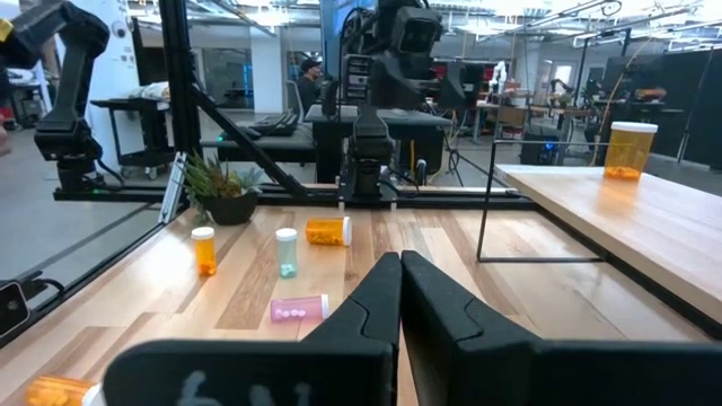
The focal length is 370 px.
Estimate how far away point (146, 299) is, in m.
0.45
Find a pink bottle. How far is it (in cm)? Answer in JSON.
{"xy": [305, 308], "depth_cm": 42.4}
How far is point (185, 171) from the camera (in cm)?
66.7
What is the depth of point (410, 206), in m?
0.80
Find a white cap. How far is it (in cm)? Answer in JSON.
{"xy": [625, 125], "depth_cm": 43.1}
